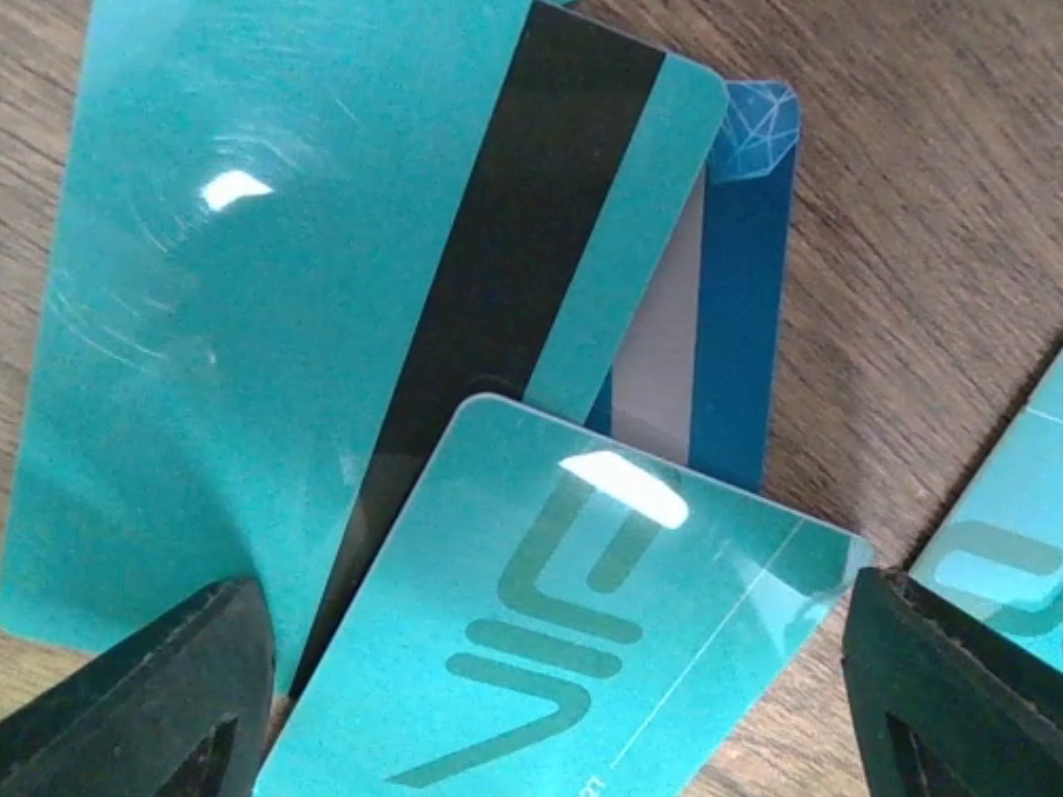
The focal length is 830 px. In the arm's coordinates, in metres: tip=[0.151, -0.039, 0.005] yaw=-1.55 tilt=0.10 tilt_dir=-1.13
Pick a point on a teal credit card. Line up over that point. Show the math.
Teal credit card: at (576, 610)
Going straight down, the gripper lands at: (559, 616)
Error right in the picture ≈ 0.002 m
Error up in the picture ≈ 0.001 m
Picture right, in the arm's axes = (cos(yaw), sin(yaw)) = (cos(-1.55), sin(-1.55)) = (0.021, -1.000)
Picture up, in the arm's axes = (-sin(yaw), cos(yaw)) = (1.000, 0.021)
Move = error right × picture right + error up × picture up = 0.002 × (0.021, -1.000) + 0.001 × (1.000, 0.021) = (0.001, -0.002) m
Goal = tip + move = (0.151, -0.039) + (0.001, -0.002) = (0.152, -0.041) m
Length of the move = √(0.001² + (-0.002)²) = 0.002 m
Lined up already (within 0.02 m)? 0.002 < 0.02, so yes
